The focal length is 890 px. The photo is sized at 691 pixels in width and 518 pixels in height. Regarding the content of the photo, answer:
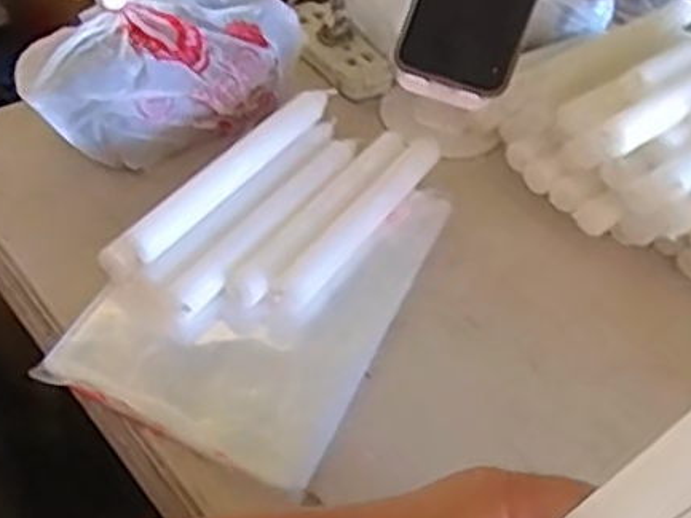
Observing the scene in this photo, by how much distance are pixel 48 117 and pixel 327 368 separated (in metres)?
0.245

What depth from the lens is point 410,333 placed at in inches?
21.22

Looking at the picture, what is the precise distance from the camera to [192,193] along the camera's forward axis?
542 mm

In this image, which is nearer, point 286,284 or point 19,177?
point 286,284

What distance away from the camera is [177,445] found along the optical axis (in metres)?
0.457

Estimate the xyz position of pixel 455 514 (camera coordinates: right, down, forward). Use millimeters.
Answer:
(42, 100, 353)

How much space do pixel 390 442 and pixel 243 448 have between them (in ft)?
0.275

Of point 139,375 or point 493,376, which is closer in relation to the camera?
point 139,375

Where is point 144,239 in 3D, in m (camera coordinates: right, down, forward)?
(-0.119, -0.011, 0.517)

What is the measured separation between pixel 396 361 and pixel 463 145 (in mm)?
220

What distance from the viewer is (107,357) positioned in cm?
47.9

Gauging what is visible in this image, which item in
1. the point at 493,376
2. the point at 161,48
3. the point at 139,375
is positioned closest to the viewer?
the point at 139,375

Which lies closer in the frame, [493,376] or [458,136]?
[493,376]

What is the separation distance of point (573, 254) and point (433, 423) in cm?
18.5

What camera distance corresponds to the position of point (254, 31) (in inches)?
24.69

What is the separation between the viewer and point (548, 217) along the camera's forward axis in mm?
637

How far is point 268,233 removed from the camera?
1.789 feet

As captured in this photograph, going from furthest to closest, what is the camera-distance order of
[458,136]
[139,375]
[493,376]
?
[458,136] → [493,376] → [139,375]

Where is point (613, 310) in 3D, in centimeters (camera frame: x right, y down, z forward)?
(17.2, 3.4, 59.9)

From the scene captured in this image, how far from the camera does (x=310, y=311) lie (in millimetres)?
527

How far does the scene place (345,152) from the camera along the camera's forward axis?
2.033 ft

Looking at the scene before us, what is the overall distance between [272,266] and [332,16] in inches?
10.54

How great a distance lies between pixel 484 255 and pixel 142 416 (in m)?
0.257
